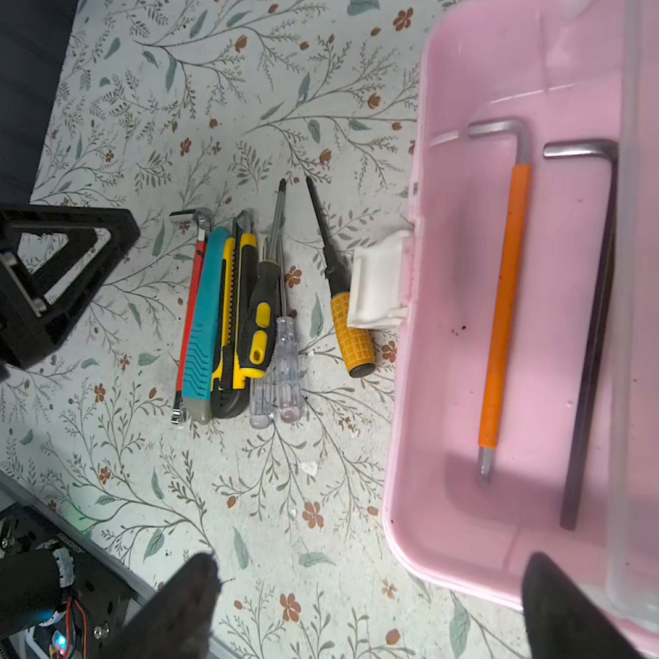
The separation between the fingertips and the orange-sleeved hex key at x=504, y=301 measures eighteen centimetres.
Relative to the end effector, the black hex key at x=593, y=338 falls on the right.
The forward distance from the fingertips along the tool axis to the black hex key at x=593, y=338 is fourteen centimetres.
